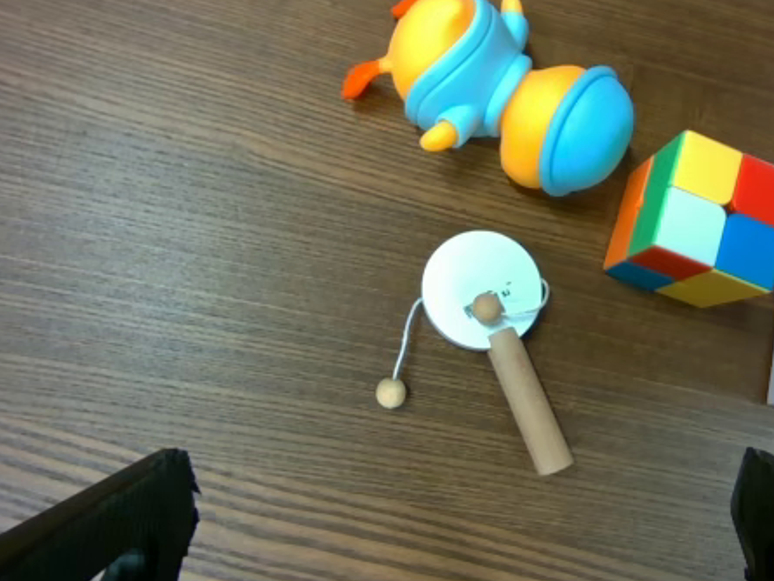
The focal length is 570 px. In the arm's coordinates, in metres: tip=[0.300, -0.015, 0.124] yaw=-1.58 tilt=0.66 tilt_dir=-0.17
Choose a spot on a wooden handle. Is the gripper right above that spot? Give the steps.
Wooden handle: pixel (533, 414)
Where the gripper would land: (420, 426)
Gap right in the picture ≈ 0.043 m
Gap up in the picture ≈ 0.005 m
Picture right, in the arm's axes = (cos(yaw), sin(yaw)) = (cos(-1.58), sin(-1.58)) = (-0.009, -1.000)
Picture up, in the arm's axes = (-sin(yaw), cos(yaw)) = (1.000, -0.009)
Move = gap right × picture right + gap up × picture up = 0.043 × (-0.009, -1.000) + 0.005 × (1.000, -0.009) = (0.005, -0.043) m
New position = tip + move = (0.300, -0.015) + (0.005, -0.043) = (0.305, -0.058) m
Length of the move = √(0.005² + (-0.043)²) = 0.043 m
Lined up (within 0.02 m)? 0.043 ≥ 0.02, so no
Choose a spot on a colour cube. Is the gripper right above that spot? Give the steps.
Colour cube: pixel (700, 233)
Where the gripper would land: (420, 426)
Gap right in the picture ≈ 0.098 m
Gap up in the picture ≈ 0.072 m
Picture right, in the arm's axes = (cos(yaw), sin(yaw)) = (cos(-1.58), sin(-1.58)) = (-0.009, -1.000)
Picture up, in the arm's axes = (-sin(yaw), cos(yaw)) = (1.000, -0.009)
Move = gap right × picture right + gap up × picture up = 0.098 × (-0.009, -1.000) + 0.072 × (1.000, -0.009) = (0.071, -0.099) m
New position = tip + move = (0.300, -0.015) + (0.071, -0.099) = (0.371, -0.114) m
Length of the move = √(0.071² + (-0.099)²) = 0.122 m
Lined up (within 0.02 m)? 0.122 ≥ 0.02, so no
